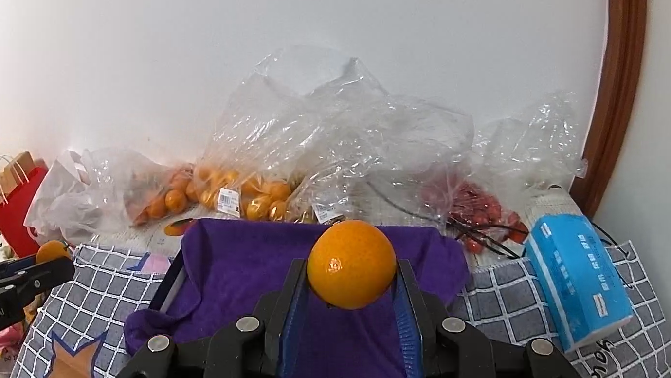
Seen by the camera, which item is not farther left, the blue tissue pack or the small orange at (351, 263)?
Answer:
The blue tissue pack.
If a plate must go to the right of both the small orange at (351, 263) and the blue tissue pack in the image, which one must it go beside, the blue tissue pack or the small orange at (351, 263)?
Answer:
The blue tissue pack.
